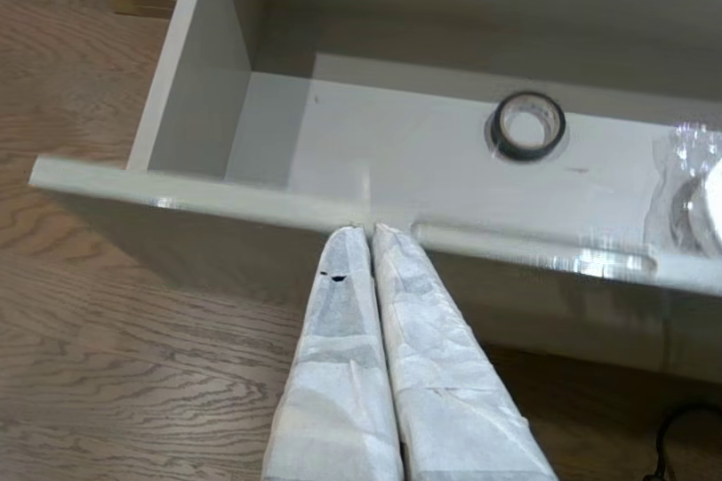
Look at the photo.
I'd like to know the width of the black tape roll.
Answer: Around 2.5 inches.
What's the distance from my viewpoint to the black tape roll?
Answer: Around 21.4 inches.
